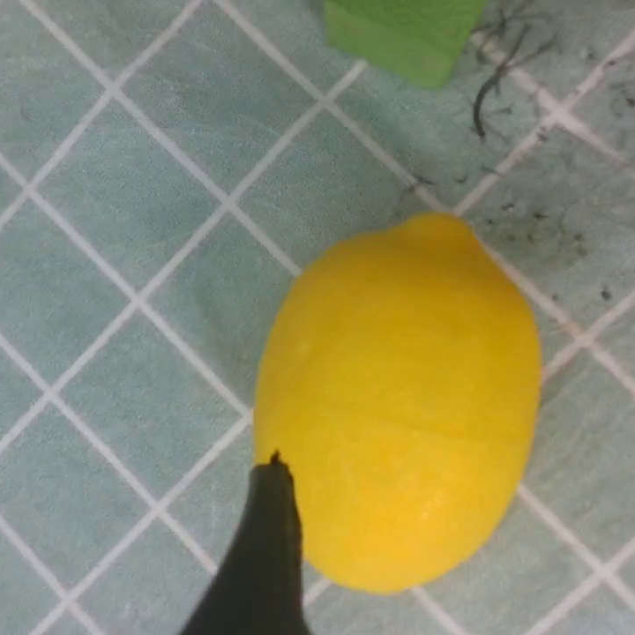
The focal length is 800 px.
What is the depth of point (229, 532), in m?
0.235
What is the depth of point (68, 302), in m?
0.246
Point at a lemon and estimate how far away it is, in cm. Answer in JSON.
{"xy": [399, 400], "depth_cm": 16.6}
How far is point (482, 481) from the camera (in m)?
0.169
